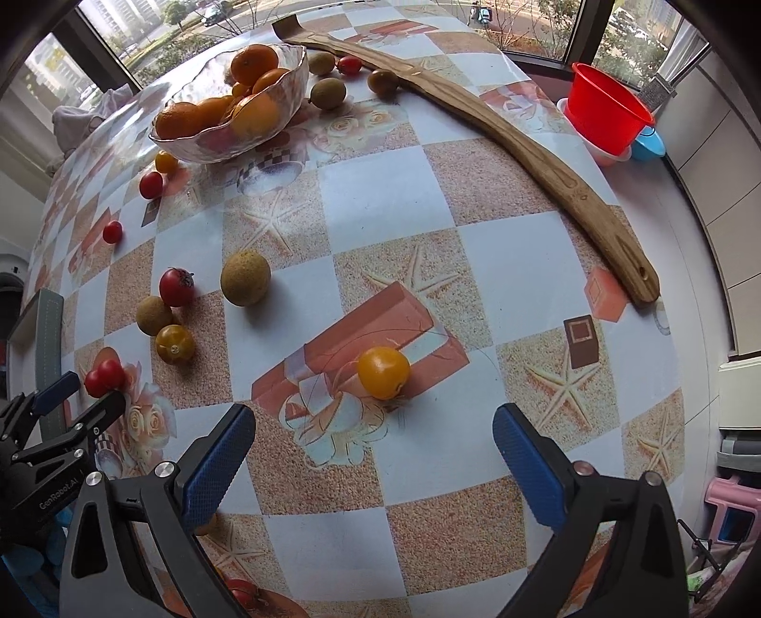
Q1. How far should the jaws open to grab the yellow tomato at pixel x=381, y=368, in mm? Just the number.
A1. 22

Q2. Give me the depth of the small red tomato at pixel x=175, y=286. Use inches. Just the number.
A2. 5.3

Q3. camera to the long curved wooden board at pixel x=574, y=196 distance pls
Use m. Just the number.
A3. 0.125

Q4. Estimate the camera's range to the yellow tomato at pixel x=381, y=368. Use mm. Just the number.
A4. 114

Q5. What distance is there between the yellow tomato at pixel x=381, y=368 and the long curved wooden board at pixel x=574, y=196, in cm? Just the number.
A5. 14.4

